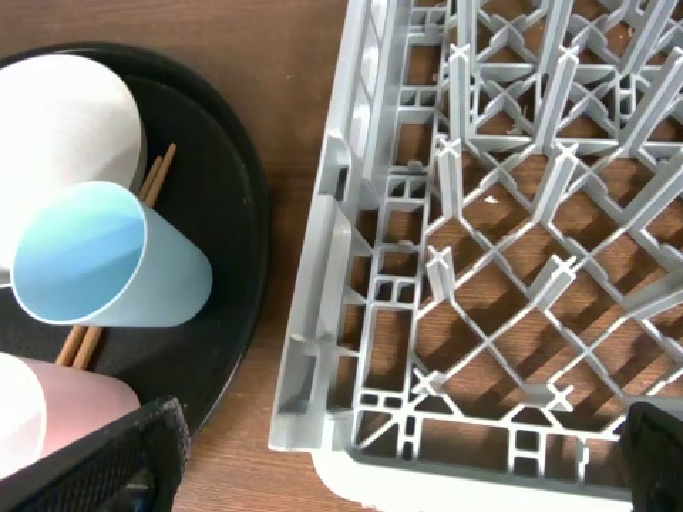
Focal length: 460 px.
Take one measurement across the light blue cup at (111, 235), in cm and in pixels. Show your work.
Real span ≈ 7.4 cm
Edge pixels: (111, 184), (111, 326)
Apparent span = 326 − 184 = 142 px
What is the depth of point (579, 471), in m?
0.239
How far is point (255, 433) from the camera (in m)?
0.283
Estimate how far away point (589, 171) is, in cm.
27.8
